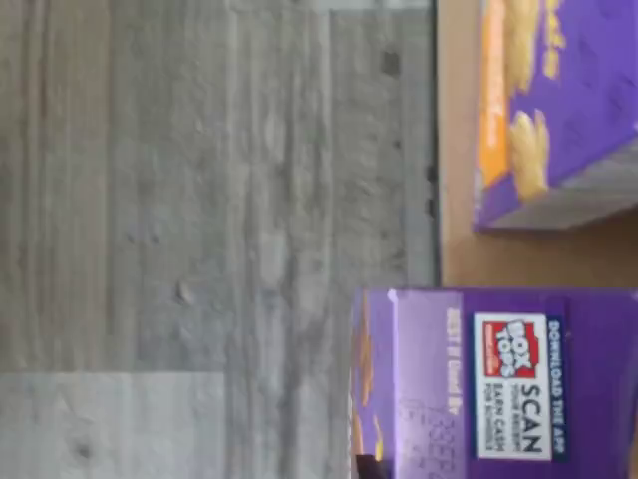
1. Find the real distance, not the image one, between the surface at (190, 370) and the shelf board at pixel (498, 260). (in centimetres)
approx. 21.5 cm
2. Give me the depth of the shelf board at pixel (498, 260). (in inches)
approx. 13.3 in
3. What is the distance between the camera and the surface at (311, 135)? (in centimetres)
approx. 41.7 cm
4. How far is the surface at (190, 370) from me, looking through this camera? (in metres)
approx. 0.407 m
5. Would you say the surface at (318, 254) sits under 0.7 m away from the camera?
yes
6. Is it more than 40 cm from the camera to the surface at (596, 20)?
no
